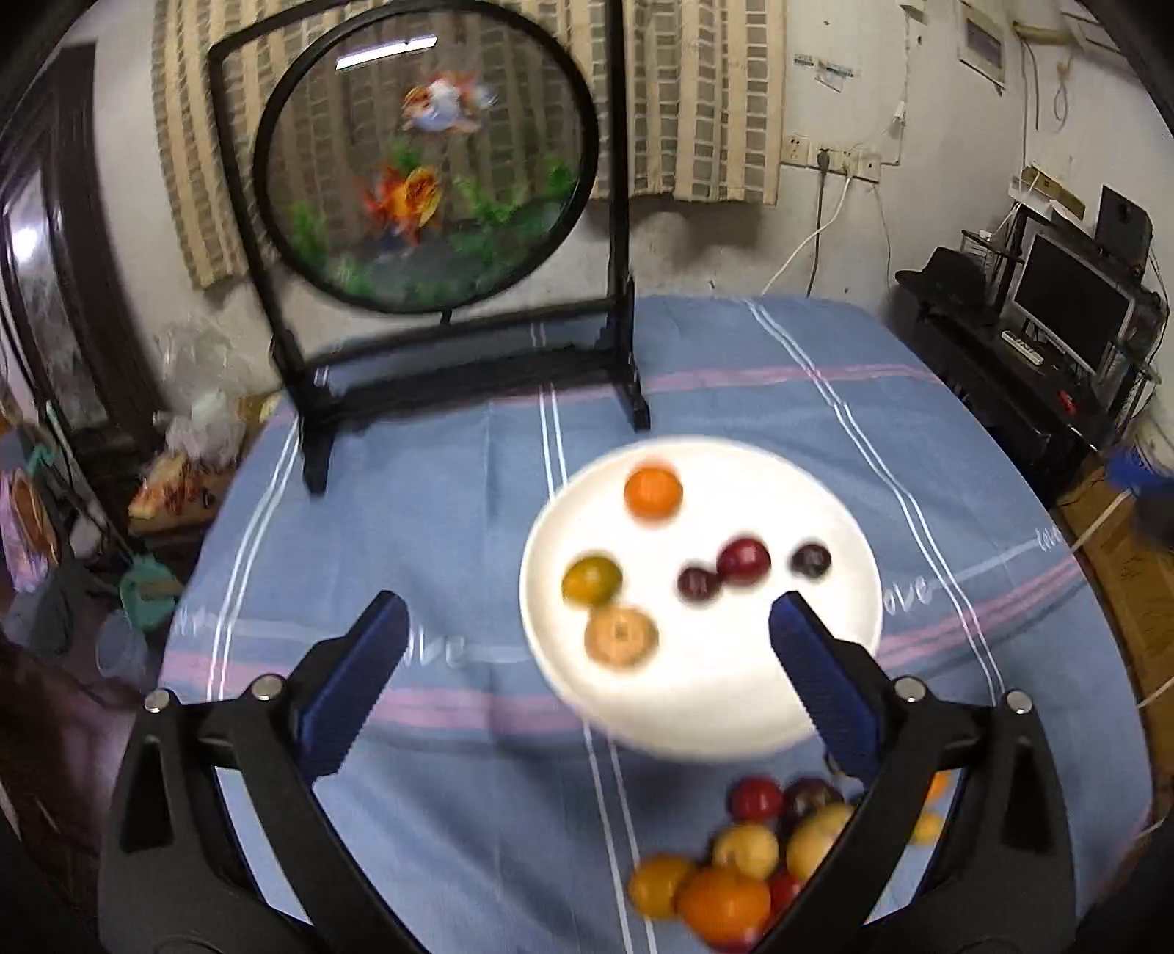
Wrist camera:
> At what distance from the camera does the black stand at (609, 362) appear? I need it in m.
0.467 meters from the camera.
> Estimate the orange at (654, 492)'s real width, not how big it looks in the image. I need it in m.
Something like 0.044 meters.
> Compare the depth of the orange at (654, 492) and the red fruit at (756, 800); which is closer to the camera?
The red fruit, by the look of it.
